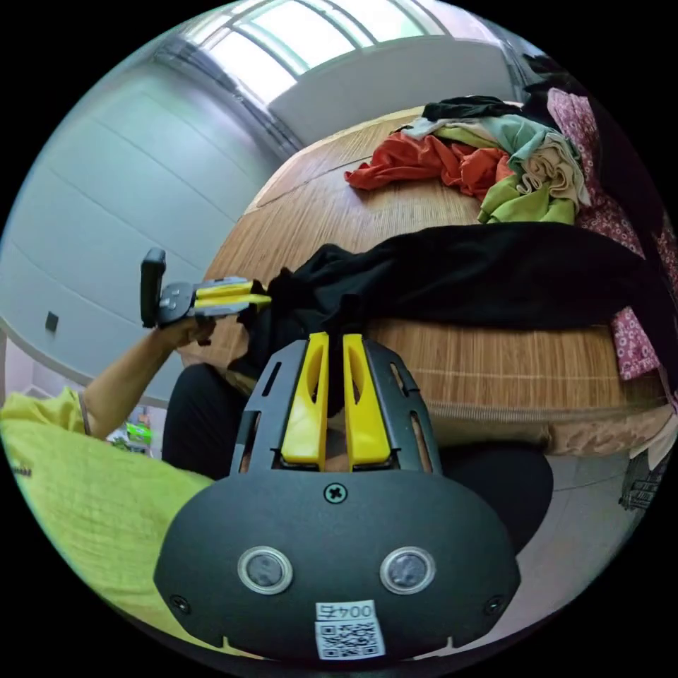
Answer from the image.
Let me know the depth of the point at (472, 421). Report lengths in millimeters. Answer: 240
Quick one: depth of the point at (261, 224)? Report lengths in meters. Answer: 0.890
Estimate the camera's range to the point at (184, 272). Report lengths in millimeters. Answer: 1485
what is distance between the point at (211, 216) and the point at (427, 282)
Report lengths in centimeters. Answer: 242.0
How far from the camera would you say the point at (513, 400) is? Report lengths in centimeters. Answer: 21.0
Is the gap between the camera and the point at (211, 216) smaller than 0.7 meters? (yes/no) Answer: no
